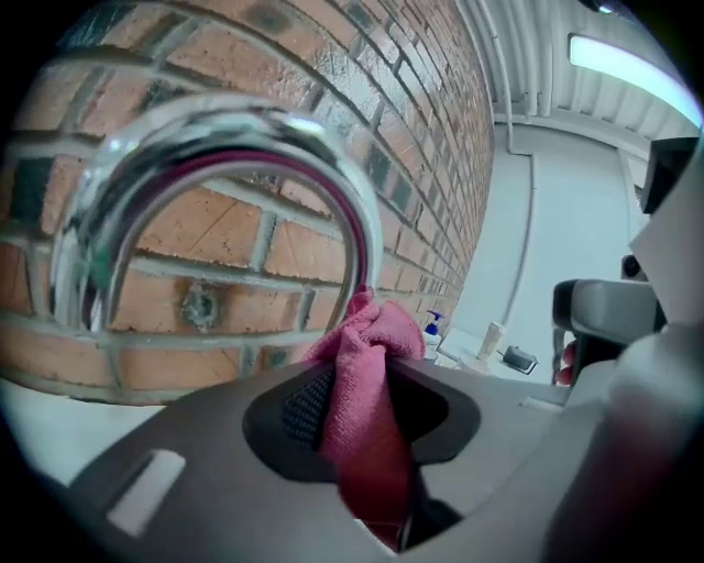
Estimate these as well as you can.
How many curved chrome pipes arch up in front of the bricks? There is one curved chrome pipe.
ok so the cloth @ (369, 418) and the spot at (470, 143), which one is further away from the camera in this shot The spot at (470, 143).
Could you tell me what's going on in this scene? A gripper is holding a pink cloth close to a shiny, arched metal pipe that looks like a faucet. Behind it is a brick wall, with a pump bottle and a few other small items further along and a lit ceiling above.
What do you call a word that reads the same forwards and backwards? It is called a palindrome.
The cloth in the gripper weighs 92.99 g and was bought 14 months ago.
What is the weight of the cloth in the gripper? 92.99 g
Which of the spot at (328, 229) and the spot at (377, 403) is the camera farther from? The spot at (328, 229).
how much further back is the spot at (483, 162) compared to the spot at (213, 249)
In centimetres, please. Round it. About 56 centimetres.
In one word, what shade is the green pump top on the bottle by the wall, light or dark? Blue.
